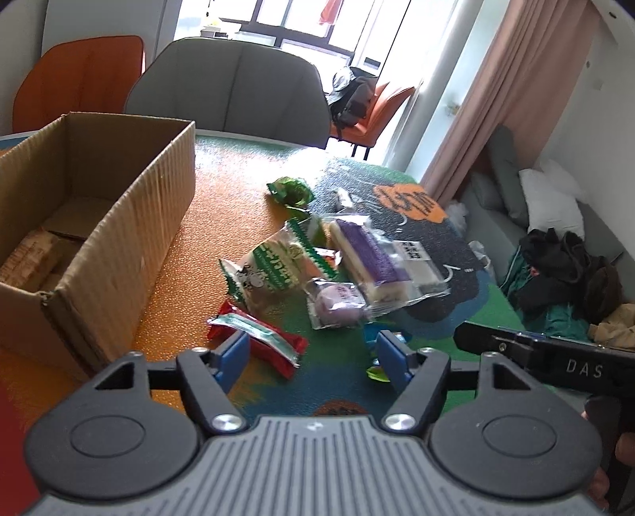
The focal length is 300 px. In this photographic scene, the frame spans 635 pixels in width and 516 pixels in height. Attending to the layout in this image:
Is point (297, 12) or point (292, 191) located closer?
point (292, 191)

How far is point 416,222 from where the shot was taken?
16.82 inches

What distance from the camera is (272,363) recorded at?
19.3cm

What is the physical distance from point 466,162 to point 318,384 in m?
1.94

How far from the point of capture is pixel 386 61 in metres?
1.97

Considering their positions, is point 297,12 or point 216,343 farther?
point 297,12

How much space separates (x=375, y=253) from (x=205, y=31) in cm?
169.2

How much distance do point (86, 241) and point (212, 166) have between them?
0.30m

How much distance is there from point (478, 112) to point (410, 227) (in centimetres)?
157.9

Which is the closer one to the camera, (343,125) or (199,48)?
(199,48)

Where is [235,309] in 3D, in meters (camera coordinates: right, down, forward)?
(-0.057, 0.031, 0.206)

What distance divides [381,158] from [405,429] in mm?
2170

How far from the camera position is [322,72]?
2.69 m

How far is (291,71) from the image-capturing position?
1.888 ft

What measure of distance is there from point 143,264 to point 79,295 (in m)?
0.07

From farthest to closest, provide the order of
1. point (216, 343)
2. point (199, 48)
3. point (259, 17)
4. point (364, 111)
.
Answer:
point (259, 17) → point (364, 111) → point (199, 48) → point (216, 343)

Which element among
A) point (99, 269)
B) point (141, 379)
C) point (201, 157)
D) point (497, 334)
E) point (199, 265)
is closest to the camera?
point (141, 379)

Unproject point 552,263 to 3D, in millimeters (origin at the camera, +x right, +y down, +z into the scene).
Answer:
(1258, -14, 1188)

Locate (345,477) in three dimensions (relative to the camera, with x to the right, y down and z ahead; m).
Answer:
(0.006, 0.038, 0.043)

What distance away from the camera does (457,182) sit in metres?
1.77

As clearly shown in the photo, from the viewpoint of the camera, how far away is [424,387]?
0.07 meters

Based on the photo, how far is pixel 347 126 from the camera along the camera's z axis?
1759 mm

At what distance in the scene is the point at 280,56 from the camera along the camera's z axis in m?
0.57
